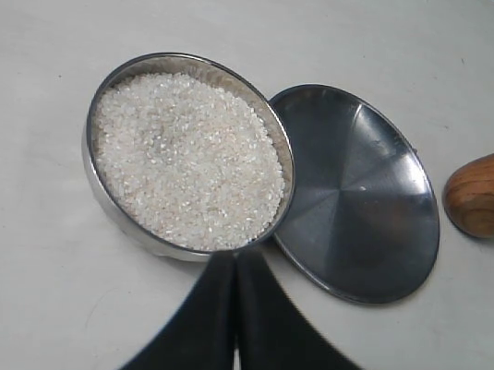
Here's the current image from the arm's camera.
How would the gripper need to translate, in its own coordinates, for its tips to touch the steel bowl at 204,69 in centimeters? left: 1.9, up: 2.3, forward: 21.5
